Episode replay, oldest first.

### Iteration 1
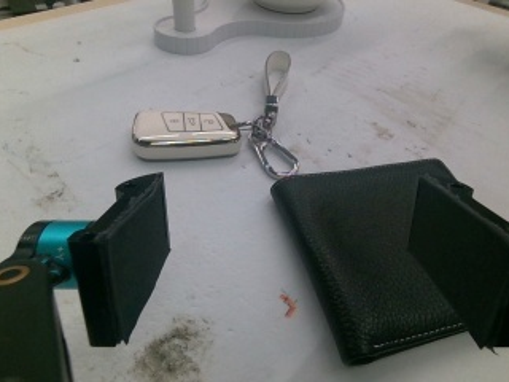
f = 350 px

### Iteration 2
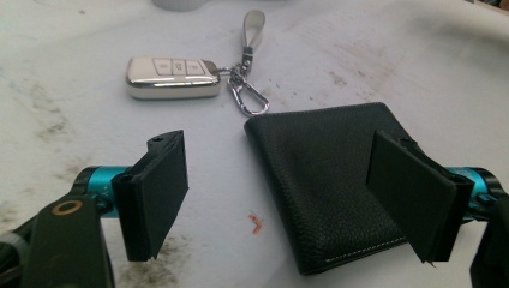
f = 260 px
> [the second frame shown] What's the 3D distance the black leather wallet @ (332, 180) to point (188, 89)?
About 118 mm.
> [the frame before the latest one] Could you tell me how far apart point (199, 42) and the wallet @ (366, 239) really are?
About 241 mm.
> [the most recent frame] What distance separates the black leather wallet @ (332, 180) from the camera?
About 151 mm.
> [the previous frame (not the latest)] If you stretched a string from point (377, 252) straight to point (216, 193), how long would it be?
About 94 mm.
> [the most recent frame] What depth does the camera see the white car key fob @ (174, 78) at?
About 187 mm.
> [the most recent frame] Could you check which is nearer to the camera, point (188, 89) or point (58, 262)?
Point (58, 262).
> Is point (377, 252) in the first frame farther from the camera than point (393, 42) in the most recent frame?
No.
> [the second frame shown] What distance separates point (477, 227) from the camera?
About 161 mm.
